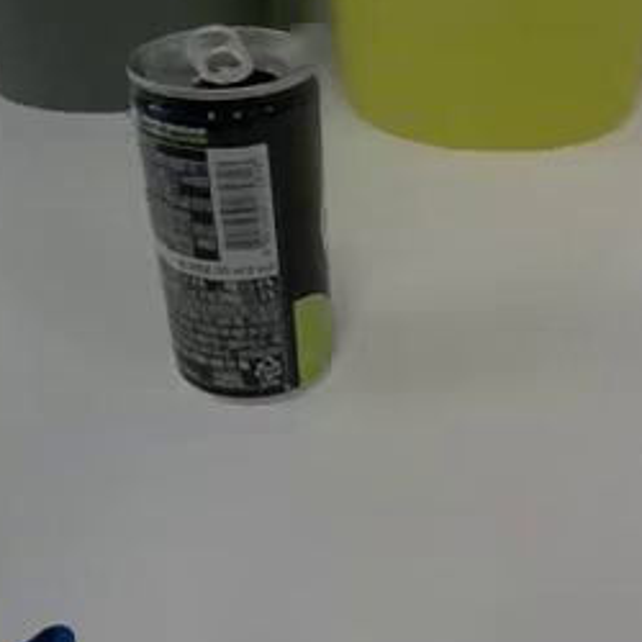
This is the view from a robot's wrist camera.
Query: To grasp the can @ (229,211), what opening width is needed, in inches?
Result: Around 1.9 in across.
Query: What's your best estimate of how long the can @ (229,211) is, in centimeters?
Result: close to 11.1 cm
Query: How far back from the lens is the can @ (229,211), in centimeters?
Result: Depth: 27.7 cm.
